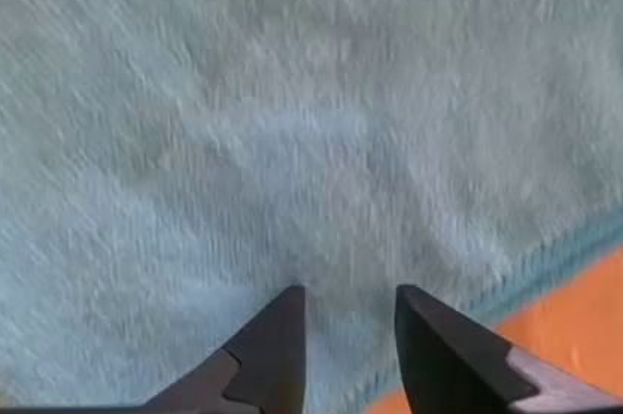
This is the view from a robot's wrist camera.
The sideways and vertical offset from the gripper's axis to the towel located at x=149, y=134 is 4.3 cm left and 3.8 cm up.
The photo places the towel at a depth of 9.8 cm.
